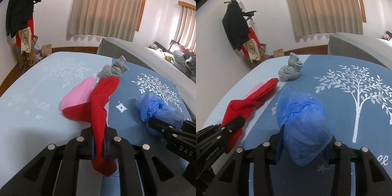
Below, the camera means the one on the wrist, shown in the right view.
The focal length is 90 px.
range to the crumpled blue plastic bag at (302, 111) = 0.11 m
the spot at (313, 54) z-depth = 1.90 m
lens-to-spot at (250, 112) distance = 0.17 m
